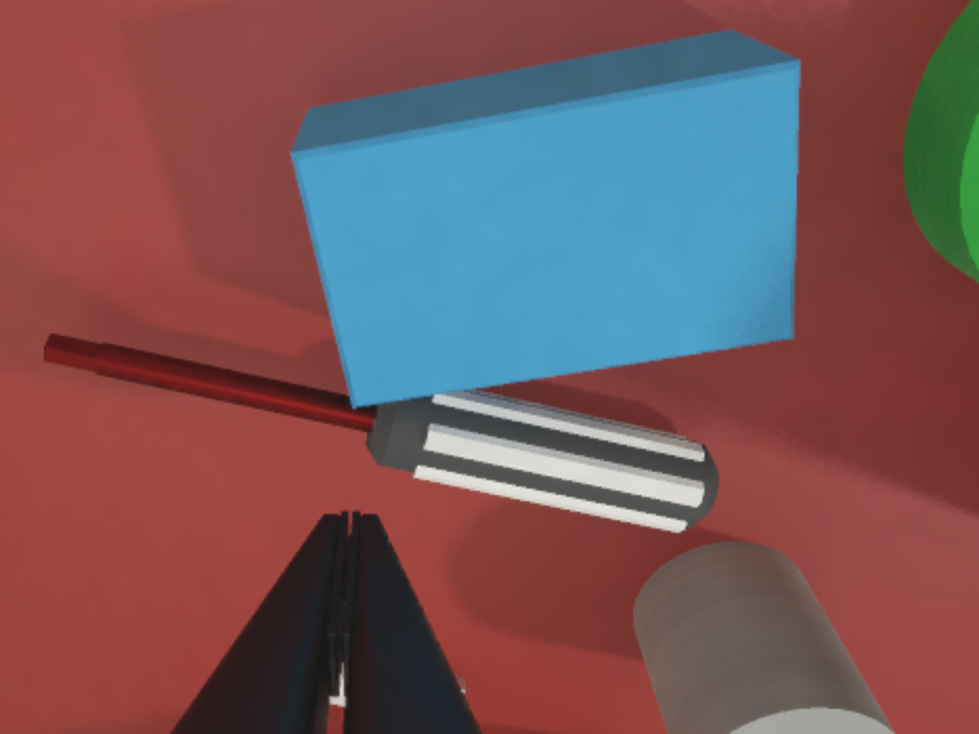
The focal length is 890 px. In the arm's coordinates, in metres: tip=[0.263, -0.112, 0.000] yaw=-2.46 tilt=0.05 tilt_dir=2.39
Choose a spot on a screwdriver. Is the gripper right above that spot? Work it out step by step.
Screwdriver: at (462, 439)
Spot straight below the gripper: (359, 424)
Gap right in the picture ≈ 0.020 m
Gap up in the picture ≈ 0.008 m
Picture right, in the arm's axes = (cos(yaw), sin(yaw)) = (cos(-2.46), sin(-2.46)) = (-0.777, -0.630)
Picture up, in the arm's axes = (-sin(yaw), cos(yaw)) = (0.630, -0.777)
Move = gap right * picture right + gap up * picture up = 0.020 * (-0.777, -0.630) + 0.008 * (0.630, -0.777) = (-0.010, -0.019) m
Target = tip + move = (0.263, -0.112) + (-0.010, -0.019) = (0.253, -0.131) m
Distance to move = sqrt((-0.010)^2 + (-0.019)^2) = 0.021 m
Lined up (within 0.02 m)? 0.021 >= 0.02, so no
